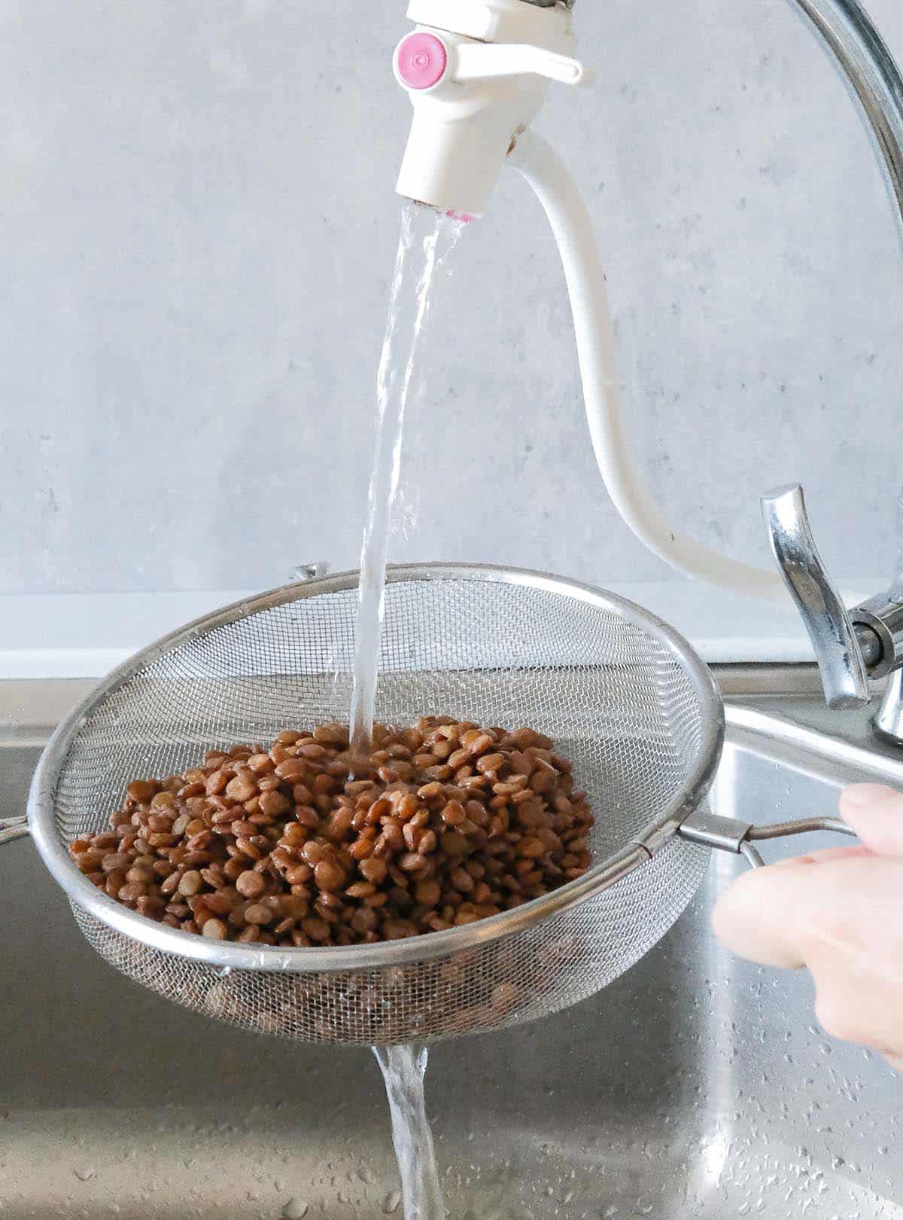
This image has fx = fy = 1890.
Give me the range from the camera to the faucet handle at (816, 598).
A: 26 cm
B: 56 cm

B

Guess how far the strainer rim is from the lens.
A: 34 cm
B: 23 cm
C: 50 cm

C

Find the distance between the faucet handle at (816, 598) and the white hose at (607, 381).
A: 18 cm
B: 9 cm

B

How much distance separates the camera from the pile of lentils?
A: 39 cm
B: 58 cm

B

Pick the farther one: the spot at pixel (223, 473) or the spot at pixel (56, 767).
A: the spot at pixel (223, 473)
B: the spot at pixel (56, 767)

A

Verify: the white hose has smaller depth from the camera than the spot at pixel (660, 587).
A: Yes
B: No

A

